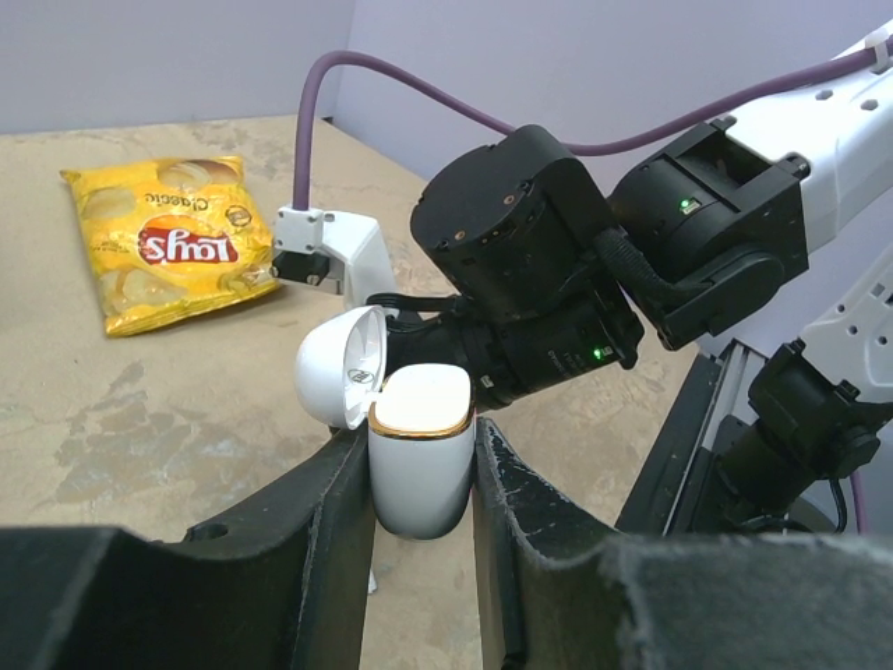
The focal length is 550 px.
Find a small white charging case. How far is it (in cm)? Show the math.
Position in the image: (420, 415)
Endpoints: (336, 317), (464, 509)
Apparent size = sqrt((464 - 336)^2 + (509 - 317)^2) = 231 px
Actual size ≈ 4.8 cm
Distance = focal length * actual size / apparent size = 550 * 4.8 / 231 = 11.4 cm
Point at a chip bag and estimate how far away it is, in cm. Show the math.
Position in the image: (177, 240)
Endpoints: (89, 255), (255, 208)
Apparent size = sqrt((255 - 89)^2 + (255 - 208)^2) = 173 px
Actual size ≈ 15.8 cm
Distance = focal length * actual size / apparent size = 550 * 15.8 / 173 = 50.2 cm
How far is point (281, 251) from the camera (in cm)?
25.1
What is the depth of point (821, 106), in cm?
23.1
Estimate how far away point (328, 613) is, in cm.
7.9
